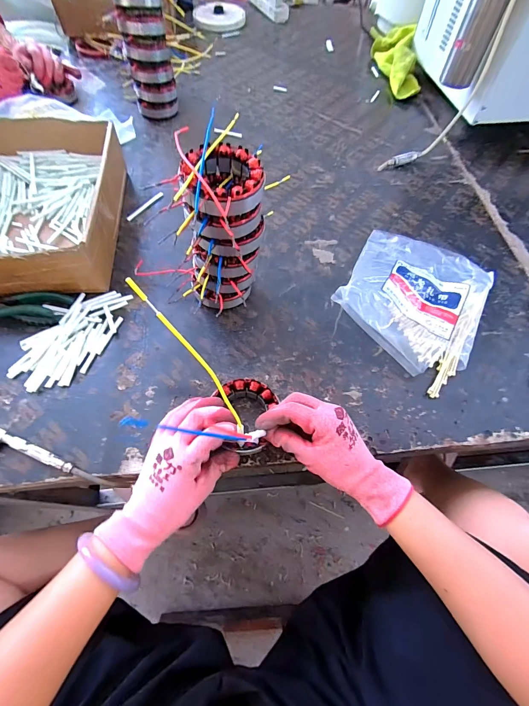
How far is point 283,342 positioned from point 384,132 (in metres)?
0.61

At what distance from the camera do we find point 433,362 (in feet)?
1.44

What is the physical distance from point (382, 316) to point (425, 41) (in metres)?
0.83

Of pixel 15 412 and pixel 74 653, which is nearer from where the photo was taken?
pixel 74 653

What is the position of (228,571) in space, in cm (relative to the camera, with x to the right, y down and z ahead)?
(-8.9, 53.6, 78.5)

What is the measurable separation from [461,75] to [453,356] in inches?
23.42

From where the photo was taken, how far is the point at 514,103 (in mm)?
645

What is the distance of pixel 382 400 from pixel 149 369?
308 mm

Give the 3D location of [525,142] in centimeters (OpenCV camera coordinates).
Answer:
(60.2, -48.4, 73.8)

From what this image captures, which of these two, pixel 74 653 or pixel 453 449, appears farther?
pixel 453 449

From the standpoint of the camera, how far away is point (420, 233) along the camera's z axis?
1.883ft

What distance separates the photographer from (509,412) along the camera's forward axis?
0.41 metres

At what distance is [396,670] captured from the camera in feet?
1.05

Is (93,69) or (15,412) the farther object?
(93,69)

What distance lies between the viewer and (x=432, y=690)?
297mm

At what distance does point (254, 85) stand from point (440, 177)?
530 millimetres

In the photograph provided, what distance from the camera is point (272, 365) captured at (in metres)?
0.44

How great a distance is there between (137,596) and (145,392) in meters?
0.61

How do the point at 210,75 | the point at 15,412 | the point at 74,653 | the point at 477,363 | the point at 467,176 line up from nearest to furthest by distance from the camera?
the point at 74,653
the point at 15,412
the point at 477,363
the point at 467,176
the point at 210,75

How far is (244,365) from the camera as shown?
434 millimetres

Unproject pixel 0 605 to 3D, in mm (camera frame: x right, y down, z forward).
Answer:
(-291, 278, 353)

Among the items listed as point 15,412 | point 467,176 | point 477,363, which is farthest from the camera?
point 467,176

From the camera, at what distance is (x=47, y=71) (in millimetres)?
686
